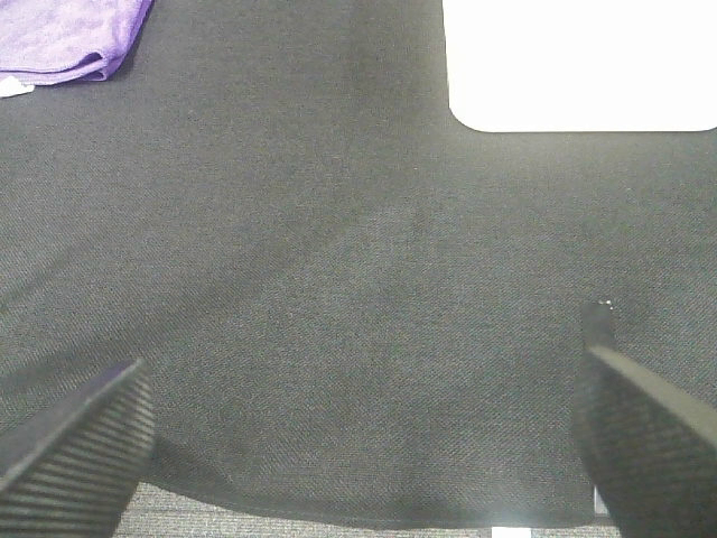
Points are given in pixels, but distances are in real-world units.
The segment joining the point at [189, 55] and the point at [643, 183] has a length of 379 mm.
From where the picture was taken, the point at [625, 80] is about 424 mm away.
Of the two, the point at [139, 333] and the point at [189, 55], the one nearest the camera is the point at [139, 333].
